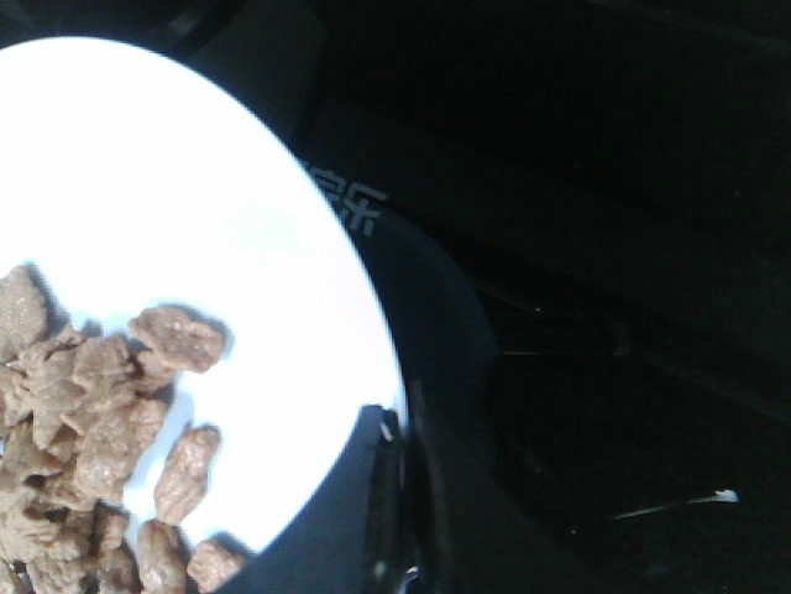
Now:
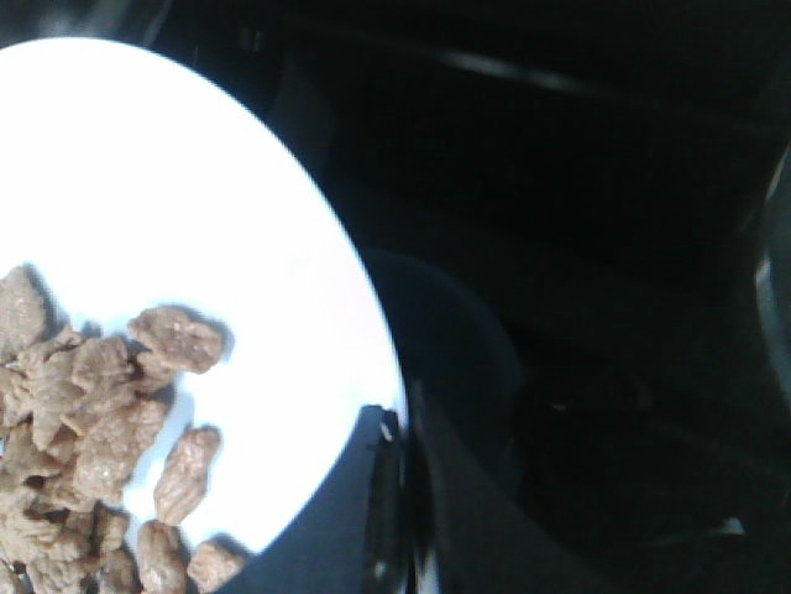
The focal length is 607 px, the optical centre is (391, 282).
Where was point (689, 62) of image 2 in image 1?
out of view
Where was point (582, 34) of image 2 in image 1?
out of view
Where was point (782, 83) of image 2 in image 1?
out of view
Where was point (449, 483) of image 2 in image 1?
on the gripper
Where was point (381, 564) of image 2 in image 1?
on the gripper
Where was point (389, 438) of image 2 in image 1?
on the gripper
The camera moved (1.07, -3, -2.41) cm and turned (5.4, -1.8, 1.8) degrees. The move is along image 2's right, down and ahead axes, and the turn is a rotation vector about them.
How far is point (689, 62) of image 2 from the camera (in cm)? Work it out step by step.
Same point in image 1: out of view, so can't triangulate
Depth by eye ≈ 21.0 cm
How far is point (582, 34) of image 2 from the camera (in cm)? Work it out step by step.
Same point in image 1: out of view, so can't triangulate
Depth by eye ≈ 22.1 cm
